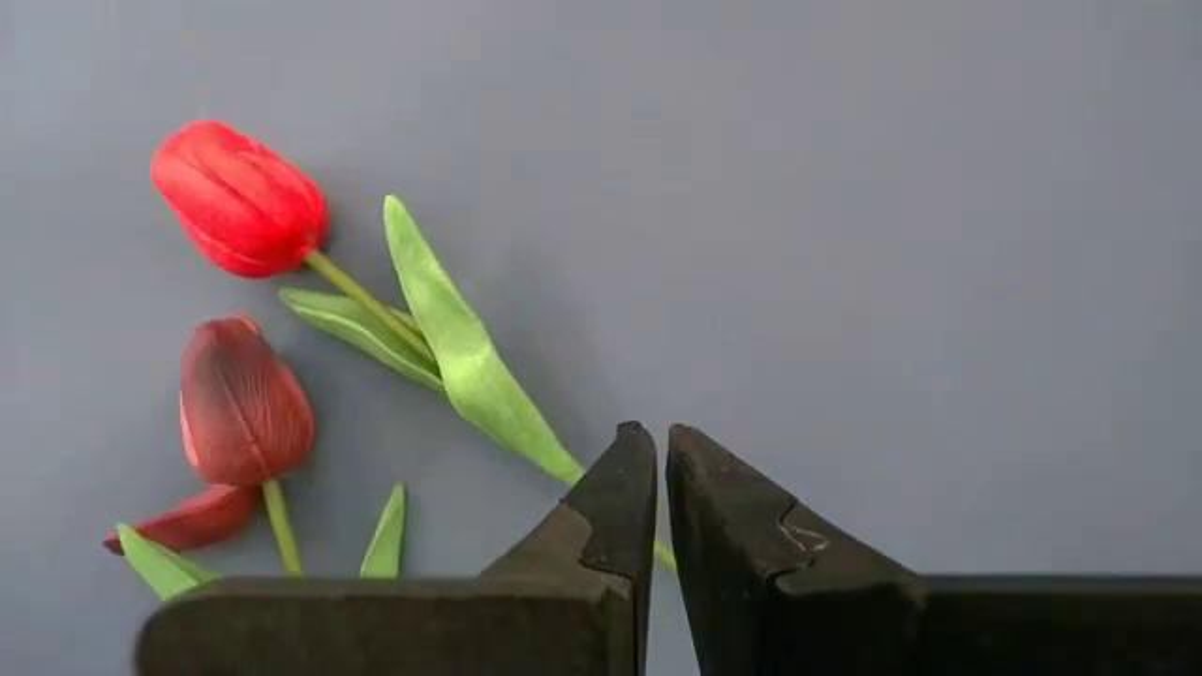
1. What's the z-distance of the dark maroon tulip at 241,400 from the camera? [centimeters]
16.1 centimeters.
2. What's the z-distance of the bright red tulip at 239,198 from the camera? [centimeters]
16.0 centimeters.
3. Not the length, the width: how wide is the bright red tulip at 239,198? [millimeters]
32 millimeters.
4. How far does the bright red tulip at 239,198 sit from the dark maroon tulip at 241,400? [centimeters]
5.4 centimeters.
